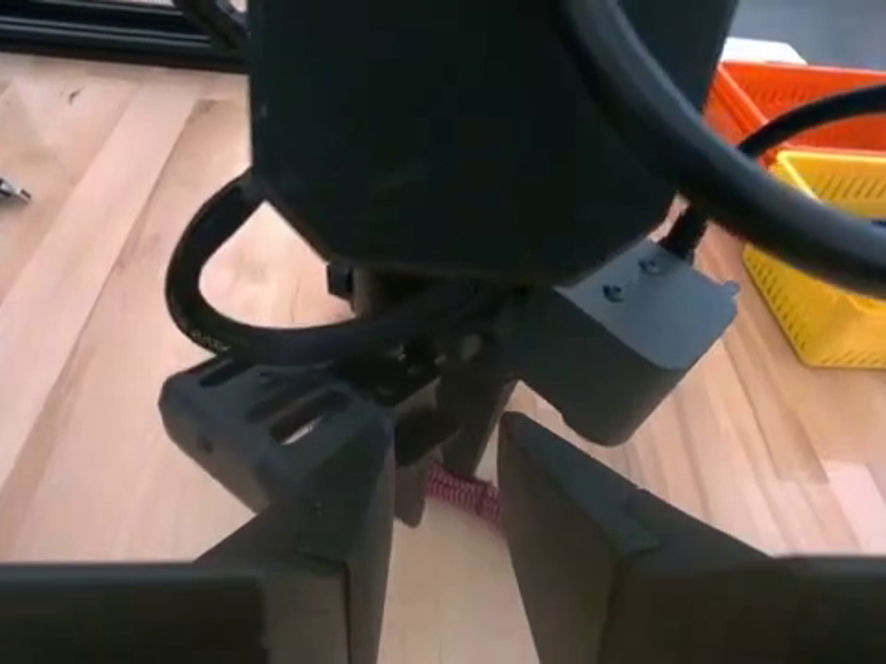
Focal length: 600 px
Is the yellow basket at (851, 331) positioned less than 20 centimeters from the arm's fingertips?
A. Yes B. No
B
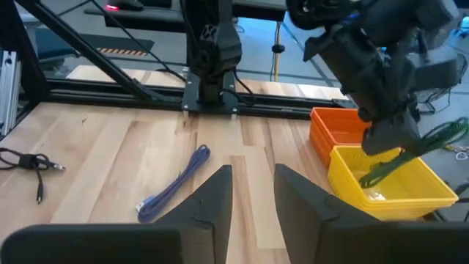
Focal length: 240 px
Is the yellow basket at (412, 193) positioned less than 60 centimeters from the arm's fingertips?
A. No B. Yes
B
